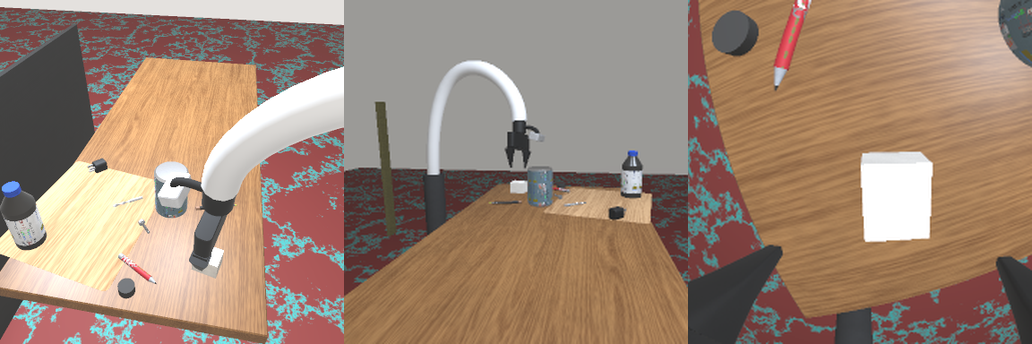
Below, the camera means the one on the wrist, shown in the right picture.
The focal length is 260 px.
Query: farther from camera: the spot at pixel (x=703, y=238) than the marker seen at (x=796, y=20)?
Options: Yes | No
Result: Yes
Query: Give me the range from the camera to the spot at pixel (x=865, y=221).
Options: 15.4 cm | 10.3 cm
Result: 15.4 cm
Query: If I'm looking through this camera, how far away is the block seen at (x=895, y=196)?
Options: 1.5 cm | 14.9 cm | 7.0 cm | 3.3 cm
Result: 14.9 cm
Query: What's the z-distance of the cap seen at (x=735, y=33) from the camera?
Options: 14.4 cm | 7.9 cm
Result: 14.4 cm
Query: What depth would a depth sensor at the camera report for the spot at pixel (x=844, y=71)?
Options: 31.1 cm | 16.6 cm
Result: 16.6 cm
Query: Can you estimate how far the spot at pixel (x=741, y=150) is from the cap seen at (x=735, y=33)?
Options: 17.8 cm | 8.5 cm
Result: 8.5 cm
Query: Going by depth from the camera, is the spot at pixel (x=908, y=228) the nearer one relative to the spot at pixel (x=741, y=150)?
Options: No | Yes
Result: Yes
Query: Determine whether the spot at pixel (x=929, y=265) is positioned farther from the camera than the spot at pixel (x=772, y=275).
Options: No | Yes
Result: No
